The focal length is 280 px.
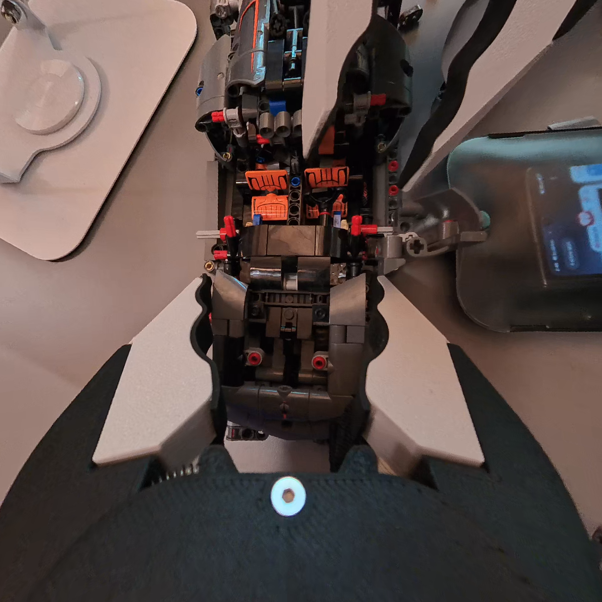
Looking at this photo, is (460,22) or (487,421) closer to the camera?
(487,421)

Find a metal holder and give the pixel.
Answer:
(132, 117)

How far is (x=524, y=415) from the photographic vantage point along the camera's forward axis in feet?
0.505

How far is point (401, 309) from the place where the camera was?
105 millimetres

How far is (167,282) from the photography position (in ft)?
0.615

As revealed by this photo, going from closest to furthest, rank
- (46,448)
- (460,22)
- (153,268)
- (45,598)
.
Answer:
1. (45,598)
2. (46,448)
3. (460,22)
4. (153,268)

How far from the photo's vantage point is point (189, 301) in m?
0.107

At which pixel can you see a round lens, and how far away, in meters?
[66, 116], 0.203 meters

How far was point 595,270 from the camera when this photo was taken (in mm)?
146

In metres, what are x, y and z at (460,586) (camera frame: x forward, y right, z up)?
(0.040, 0.023, -0.041)

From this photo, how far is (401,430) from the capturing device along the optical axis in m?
0.064

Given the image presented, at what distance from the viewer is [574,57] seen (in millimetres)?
179

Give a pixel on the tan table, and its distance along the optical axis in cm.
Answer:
(66, 330), 19.0 cm

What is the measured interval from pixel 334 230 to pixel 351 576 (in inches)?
4.77

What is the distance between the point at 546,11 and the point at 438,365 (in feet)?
0.384

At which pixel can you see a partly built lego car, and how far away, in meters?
(289, 245), 0.136 meters

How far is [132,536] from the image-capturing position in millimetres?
43

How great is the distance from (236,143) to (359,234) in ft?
0.290

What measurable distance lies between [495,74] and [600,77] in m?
0.143

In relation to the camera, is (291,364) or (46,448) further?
(291,364)

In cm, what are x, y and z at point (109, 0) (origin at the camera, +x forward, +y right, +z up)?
(22.5, -15.9, 24.8)
